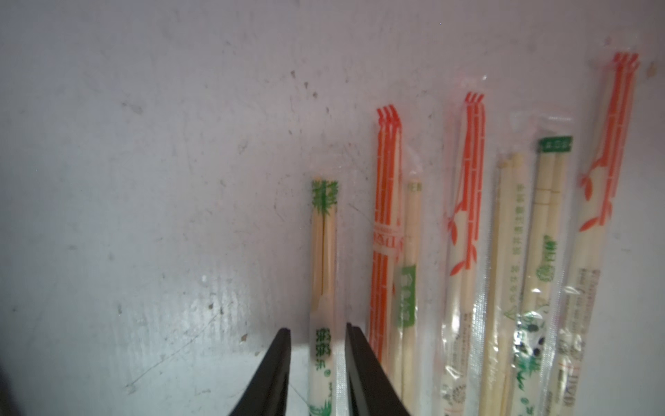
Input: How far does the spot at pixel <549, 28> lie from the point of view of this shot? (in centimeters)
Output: 9.7 centimeters
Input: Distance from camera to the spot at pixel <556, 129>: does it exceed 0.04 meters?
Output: yes
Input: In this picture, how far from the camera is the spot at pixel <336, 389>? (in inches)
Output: 4.3 inches
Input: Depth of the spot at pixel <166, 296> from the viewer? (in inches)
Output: 3.8 inches
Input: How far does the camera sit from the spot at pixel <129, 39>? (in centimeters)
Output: 8.3 centimeters
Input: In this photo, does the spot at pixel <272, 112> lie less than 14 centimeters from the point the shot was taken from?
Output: yes
